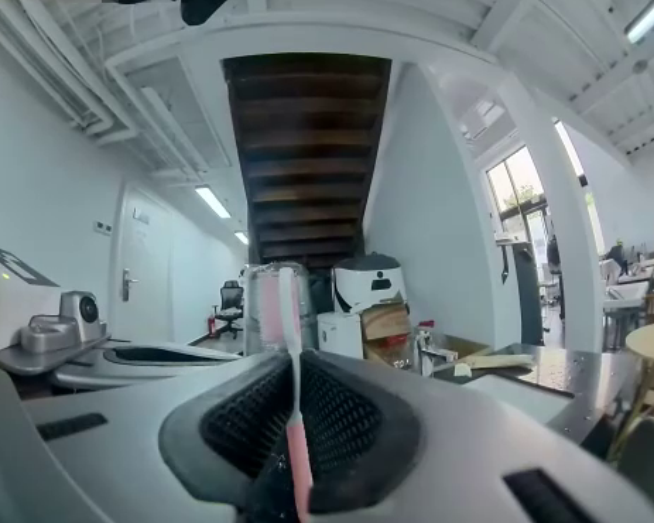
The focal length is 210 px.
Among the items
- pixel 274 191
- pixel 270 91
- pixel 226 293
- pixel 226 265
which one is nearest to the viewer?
pixel 270 91

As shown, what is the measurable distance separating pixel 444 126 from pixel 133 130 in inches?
93.80

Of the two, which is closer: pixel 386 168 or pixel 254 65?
pixel 254 65

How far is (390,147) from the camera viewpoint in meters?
1.815

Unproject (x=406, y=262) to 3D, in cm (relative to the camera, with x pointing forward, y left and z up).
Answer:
(180.5, -67.8, -0.8)

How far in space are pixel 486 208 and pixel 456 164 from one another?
11.99 inches

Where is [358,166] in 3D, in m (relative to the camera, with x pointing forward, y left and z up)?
(2.007, -0.323, 0.937)

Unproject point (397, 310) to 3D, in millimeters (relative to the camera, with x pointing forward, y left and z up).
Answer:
(1396, -472, -323)

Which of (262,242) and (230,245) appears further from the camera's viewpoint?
(230,245)

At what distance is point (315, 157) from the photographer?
6.338ft

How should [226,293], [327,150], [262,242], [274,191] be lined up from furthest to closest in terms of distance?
[226,293] → [262,242] → [274,191] → [327,150]

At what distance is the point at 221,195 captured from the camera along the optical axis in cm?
307.6

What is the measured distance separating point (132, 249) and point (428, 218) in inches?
112.59

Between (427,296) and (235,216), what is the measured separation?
3.653 metres

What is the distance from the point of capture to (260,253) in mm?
2596

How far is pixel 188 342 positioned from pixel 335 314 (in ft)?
9.231

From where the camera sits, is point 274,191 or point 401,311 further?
point 274,191

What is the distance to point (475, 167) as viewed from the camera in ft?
3.607

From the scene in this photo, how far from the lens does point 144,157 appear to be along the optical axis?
1.794 metres

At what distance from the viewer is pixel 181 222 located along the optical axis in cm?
282.1

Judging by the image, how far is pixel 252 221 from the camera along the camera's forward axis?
2.262 metres

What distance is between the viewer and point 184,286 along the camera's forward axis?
9.445ft

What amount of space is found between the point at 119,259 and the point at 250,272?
4.814 feet
